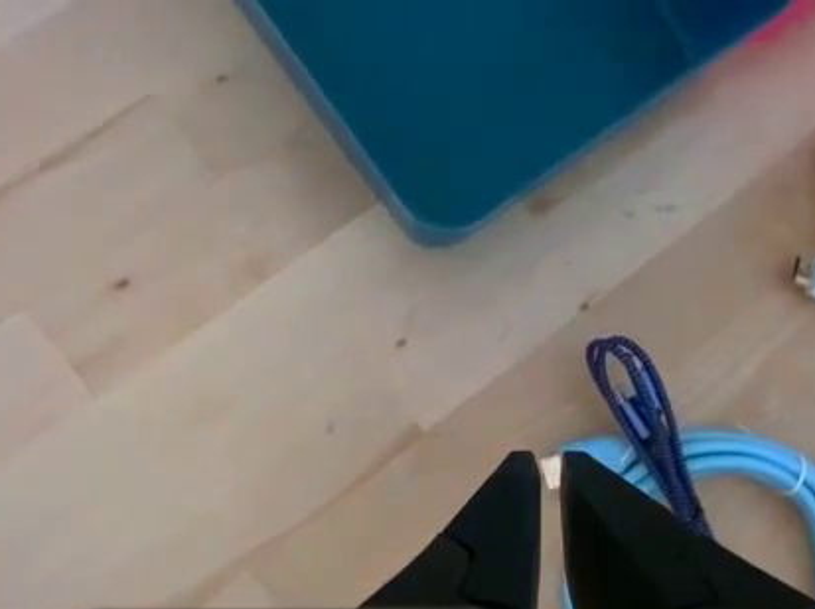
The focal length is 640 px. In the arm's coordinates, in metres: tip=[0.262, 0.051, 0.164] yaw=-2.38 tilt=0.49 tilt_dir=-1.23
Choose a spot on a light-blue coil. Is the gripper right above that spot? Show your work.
Light-blue coil: pixel (798, 517)
Spot straight below the gripper: (429, 441)
Gap right in the picture: about 0.175 m
Gap up in the picture: about -0.038 m
Picture right, in the arm's axes = (cos(yaw), sin(yaw)) = (cos(-2.38), sin(-2.38)) = (-0.724, -0.690)
Picture up, in the arm's axes = (-sin(yaw), cos(yaw)) = (0.690, -0.724)
Move = gap right * picture right + gap up * picture up = 0.175 * (-0.724, -0.690) + (-0.038) * (0.690, -0.724) = (-0.153, -0.093) m
New position = tip + move = (0.262, 0.051) + (-0.153, -0.093) = (0.109, -0.042) m
Distance to move = sqrt((-0.153)^2 + (-0.093)^2) = 0.179 m
Lined up (within 0.02 m)? 0.179 >= 0.02, so no
